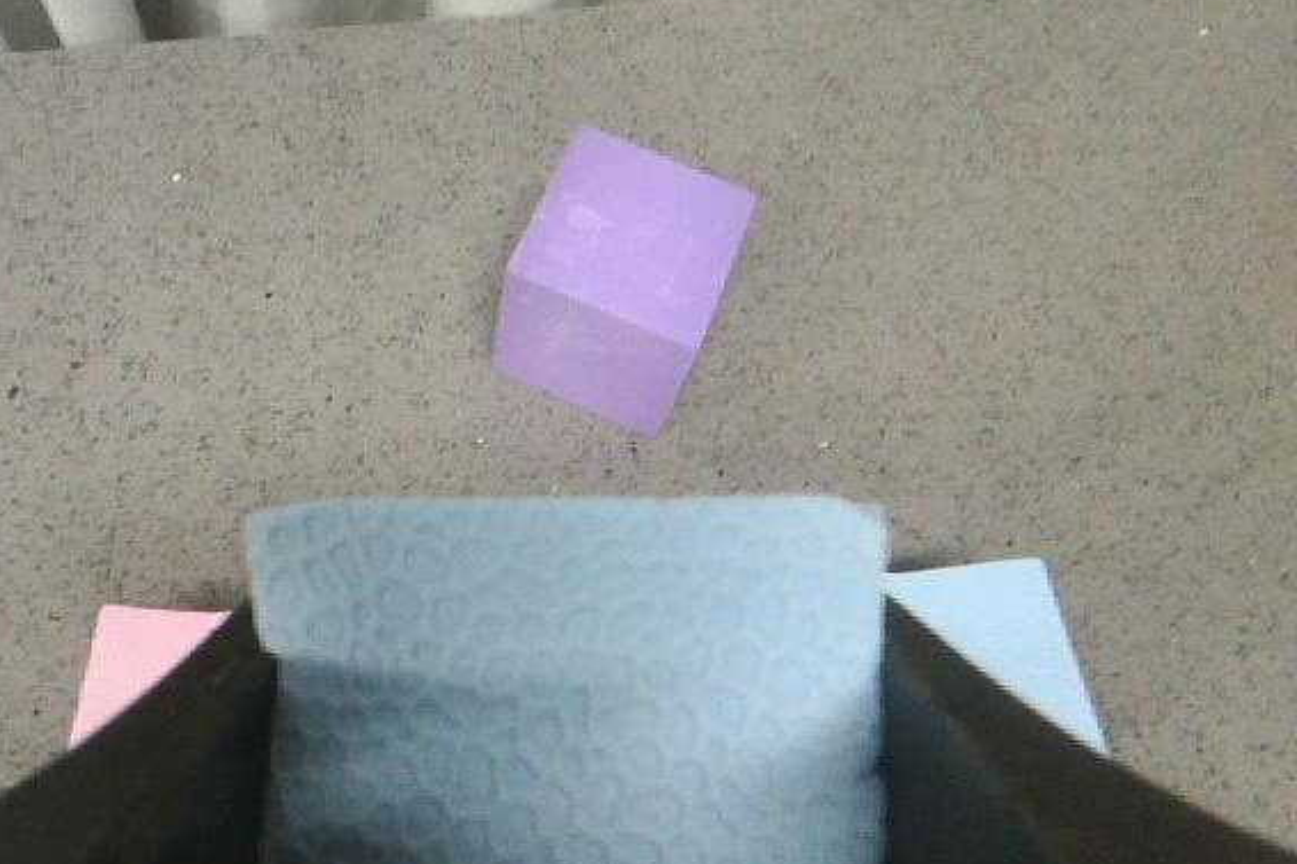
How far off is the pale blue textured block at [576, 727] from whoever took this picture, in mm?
97 millimeters.
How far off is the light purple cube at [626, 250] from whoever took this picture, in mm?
322 millimeters.
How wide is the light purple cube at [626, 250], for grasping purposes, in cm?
5.8 centimeters.
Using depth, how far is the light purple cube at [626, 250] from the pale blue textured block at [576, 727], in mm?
237 millimeters.
